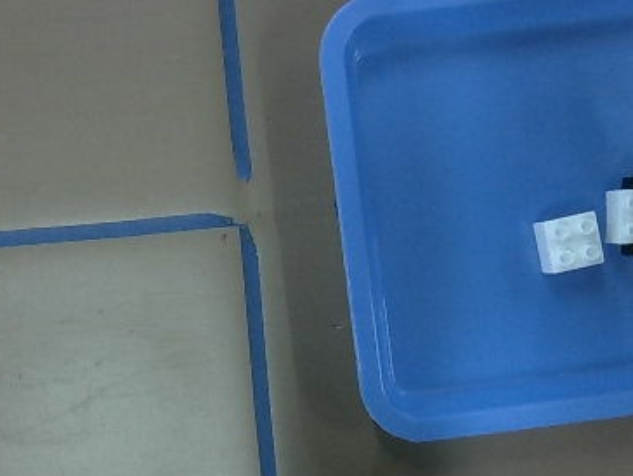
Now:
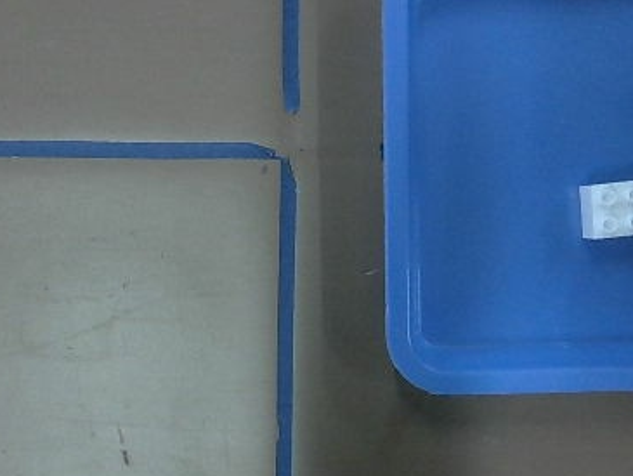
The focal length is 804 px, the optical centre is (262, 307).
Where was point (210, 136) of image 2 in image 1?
[168, 210]
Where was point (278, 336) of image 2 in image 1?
[254, 399]
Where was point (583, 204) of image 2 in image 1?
[538, 240]
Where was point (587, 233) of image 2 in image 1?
[545, 268]
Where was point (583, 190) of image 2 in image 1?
[537, 227]
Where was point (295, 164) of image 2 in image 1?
[254, 229]
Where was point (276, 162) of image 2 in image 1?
[235, 229]
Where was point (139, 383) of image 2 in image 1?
[121, 459]
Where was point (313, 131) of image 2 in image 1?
[267, 195]
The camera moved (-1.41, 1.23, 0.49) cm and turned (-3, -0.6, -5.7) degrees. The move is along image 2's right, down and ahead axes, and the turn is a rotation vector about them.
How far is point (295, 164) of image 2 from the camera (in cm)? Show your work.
Match in image 1: (254, 229)
Lens distortion: small
With the camera's turn undone = (254, 229) rotated by (3, 0.6, 5.7) degrees = (272, 186)
Shift in x = 272 - 295 = -23 px
Pixels from centre = 272 - 262 = 10 px
Depth = (focal length * move right - pixels from centre * move ahead) / shift = (804 * (-1.41) - 10 * 0.49) / (-23) = (-1133.64 - 4.9) / (-23) = -1138.54 / (-23) = 49.5 cm
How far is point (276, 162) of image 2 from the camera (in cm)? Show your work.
Match in image 1: (235, 229)
Lens distortion: small
With the camera's turn undone = (235, 229) rotated by (3, 0.6, 5.7) degrees = (253, 184)
Shift in x = 253 - 276 = -23 px
Pixels from centre = 253 - 262 = -9 px
Depth = (focal length * move right - pixels from centre * move ahead) / shift = (804 * (-1.41) - (-9) * 0.49) / (-23) = (-1133.64 - (-4.41)) / (-23) = -1129.23 / (-23) = 49.1 cm
